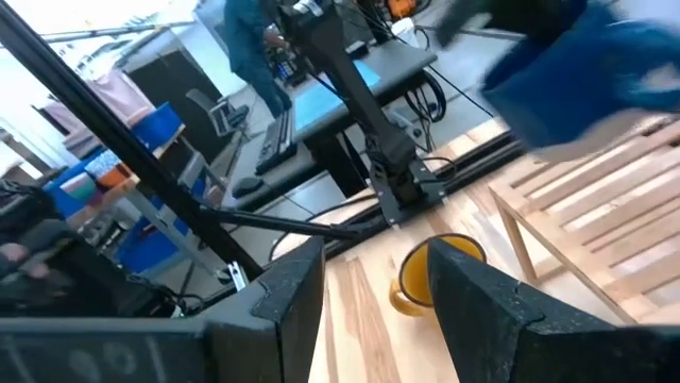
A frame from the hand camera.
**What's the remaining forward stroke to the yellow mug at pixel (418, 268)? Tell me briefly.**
Around 0.306 metres forward.

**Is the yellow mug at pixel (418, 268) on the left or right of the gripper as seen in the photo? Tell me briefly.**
right

